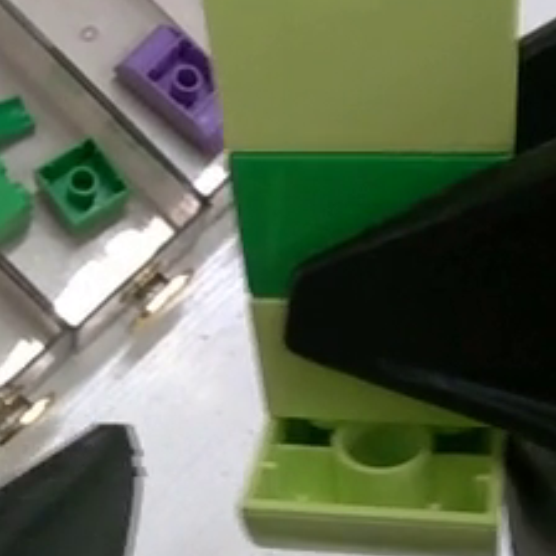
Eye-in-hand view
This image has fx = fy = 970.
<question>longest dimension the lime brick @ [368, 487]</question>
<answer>~31 mm</answer>
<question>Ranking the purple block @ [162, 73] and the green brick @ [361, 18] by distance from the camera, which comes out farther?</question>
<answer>the purple block</answer>
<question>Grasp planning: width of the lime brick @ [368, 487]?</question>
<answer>~16 mm</answer>
